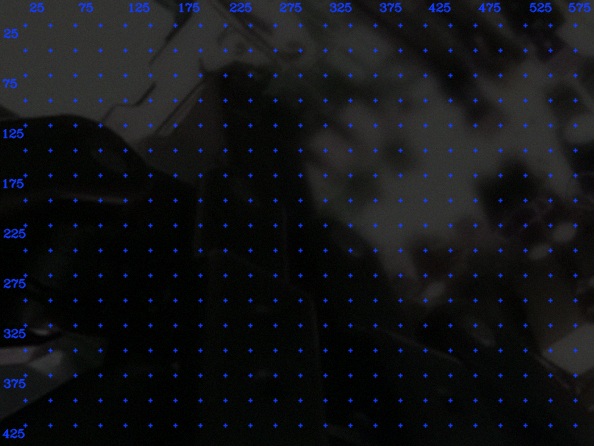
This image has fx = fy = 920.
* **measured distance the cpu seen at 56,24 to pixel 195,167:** 7.6 centimeters
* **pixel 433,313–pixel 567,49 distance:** 9.5 centimeters
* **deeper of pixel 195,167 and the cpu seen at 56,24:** the cpu seen at 56,24
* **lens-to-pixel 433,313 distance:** 12.6 centimeters
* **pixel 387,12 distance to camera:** 20.4 centimeters
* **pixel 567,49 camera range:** 19.9 centimeters
